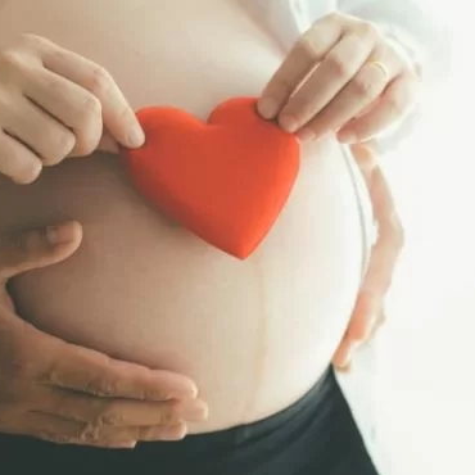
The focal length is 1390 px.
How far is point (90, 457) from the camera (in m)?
0.78
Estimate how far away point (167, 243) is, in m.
0.77
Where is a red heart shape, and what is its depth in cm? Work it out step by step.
Position in the image: (216, 171)
Edge pixels: (125, 149), (286, 198)
Apparent span = sqrt((286 - 125)^2 + (198 - 149)^2) = 168 px
Physical span: about 9.3 cm
Depth = focal length * physical span / apparent span = 1390 * 9.3 / 168 = 76.9 cm
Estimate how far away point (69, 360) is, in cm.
73.4
